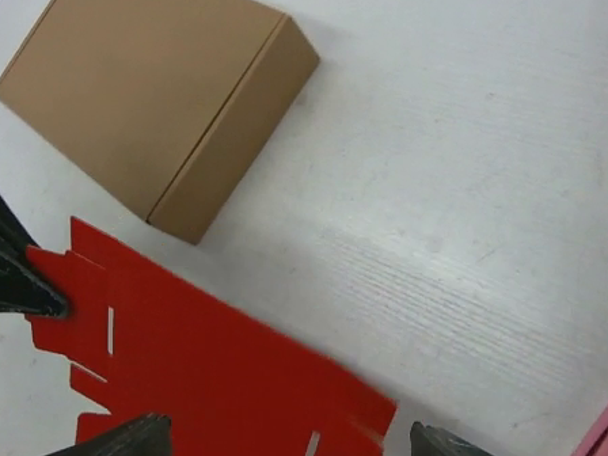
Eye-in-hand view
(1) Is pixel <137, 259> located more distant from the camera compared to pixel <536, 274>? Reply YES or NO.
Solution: NO
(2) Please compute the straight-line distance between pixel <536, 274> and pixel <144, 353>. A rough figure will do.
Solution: It comes to 9 in.
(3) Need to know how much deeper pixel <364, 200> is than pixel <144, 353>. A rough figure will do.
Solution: Pixel <364, 200> sits 5 in further back.
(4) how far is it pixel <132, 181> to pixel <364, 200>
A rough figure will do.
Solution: Somewhere around 7 in.
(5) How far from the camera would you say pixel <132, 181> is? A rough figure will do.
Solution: The depth is 15 in.
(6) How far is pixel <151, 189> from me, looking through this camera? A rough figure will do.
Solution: It's 15 in away.
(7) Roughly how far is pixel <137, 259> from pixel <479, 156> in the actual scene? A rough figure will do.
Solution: Around 9 in, point to point.
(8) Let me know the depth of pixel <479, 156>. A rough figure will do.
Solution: It's 14 in away.
